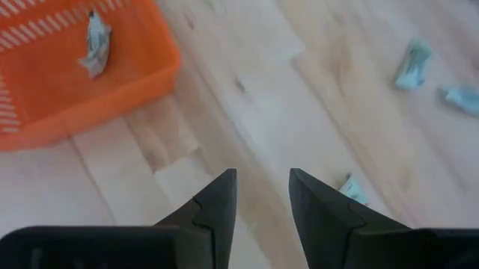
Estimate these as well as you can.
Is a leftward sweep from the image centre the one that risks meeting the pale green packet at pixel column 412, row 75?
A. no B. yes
A
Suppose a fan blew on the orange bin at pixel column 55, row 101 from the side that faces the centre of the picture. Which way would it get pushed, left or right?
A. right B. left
B
